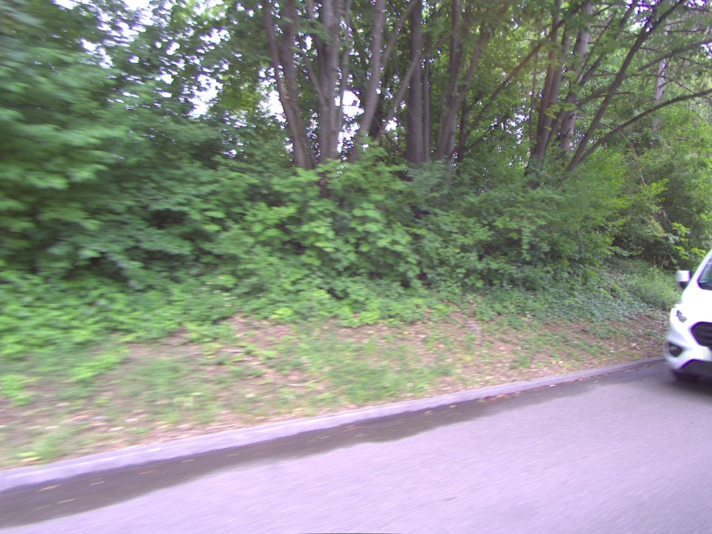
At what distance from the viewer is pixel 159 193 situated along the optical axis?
554cm

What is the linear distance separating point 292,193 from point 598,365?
5.25 meters

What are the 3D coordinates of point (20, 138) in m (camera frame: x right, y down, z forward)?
(-3.12, -1.15, 4.06)

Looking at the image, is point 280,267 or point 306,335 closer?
point 306,335

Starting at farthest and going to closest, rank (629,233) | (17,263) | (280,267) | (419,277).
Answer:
1. (629,233)
2. (419,277)
3. (280,267)
4. (17,263)

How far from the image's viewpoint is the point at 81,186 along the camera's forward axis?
472 centimetres

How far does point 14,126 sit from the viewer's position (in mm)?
3779

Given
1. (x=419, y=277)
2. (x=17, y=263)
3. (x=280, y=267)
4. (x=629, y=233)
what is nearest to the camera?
(x=17, y=263)

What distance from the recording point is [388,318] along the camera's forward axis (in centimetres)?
666

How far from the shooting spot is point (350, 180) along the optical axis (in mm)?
6969

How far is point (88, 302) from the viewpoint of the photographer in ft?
16.7

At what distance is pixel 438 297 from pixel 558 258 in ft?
12.2

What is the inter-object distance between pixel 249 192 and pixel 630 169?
1484 centimetres

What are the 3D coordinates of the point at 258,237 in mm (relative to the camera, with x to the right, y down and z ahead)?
(-1421, -408, 6355)

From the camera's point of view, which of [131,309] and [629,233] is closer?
[131,309]

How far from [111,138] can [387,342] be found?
3.99m

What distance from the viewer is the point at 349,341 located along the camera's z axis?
18.4 ft

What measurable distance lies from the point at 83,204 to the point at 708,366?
28.6 ft

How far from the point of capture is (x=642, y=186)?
1301cm

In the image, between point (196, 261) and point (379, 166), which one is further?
point (379, 166)

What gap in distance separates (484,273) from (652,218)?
7454 millimetres

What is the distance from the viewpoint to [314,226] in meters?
6.35

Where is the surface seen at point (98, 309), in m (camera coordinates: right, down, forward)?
(-2.87, 0.46, 4.84)
